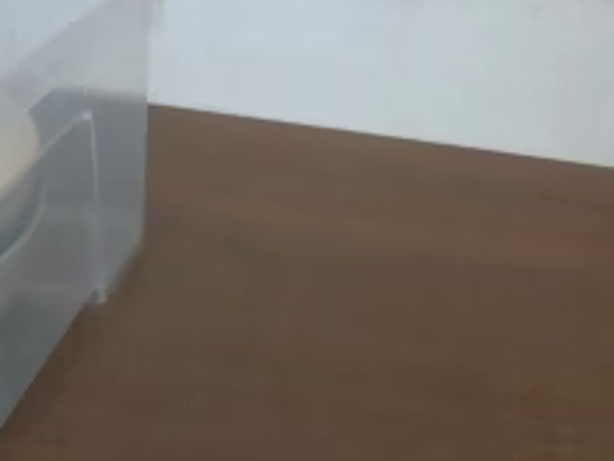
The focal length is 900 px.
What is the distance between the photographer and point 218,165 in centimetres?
58.1

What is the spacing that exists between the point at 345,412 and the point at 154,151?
0.891ft

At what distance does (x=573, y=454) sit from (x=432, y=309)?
0.115 m

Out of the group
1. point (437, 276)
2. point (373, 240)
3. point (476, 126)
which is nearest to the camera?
point (437, 276)

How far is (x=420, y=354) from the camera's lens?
410mm

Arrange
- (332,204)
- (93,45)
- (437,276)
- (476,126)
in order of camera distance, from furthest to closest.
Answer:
(476,126) > (332,204) > (437,276) > (93,45)

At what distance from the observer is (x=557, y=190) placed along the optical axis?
1.846 feet

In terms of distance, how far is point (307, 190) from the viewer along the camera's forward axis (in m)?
0.554

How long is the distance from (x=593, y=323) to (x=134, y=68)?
0.806ft

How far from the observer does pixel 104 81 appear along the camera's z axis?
0.394 metres

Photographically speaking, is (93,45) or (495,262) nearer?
(93,45)

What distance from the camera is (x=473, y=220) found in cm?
52.3

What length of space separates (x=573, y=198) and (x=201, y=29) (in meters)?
0.269

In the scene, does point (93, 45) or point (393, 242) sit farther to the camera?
point (393, 242)

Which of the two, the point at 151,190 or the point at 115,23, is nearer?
the point at 115,23

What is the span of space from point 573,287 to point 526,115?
0.167 meters

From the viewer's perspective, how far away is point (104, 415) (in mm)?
377

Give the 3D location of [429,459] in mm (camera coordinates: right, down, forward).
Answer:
(48, 90, 350)

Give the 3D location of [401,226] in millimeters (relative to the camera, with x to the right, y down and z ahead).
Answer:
(55, -2, 517)

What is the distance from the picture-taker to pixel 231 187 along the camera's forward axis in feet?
1.820

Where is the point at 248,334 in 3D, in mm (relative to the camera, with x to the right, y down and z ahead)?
(-24, 48, 424)

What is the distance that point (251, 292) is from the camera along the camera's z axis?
1.492 feet

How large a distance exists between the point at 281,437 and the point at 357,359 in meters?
0.059
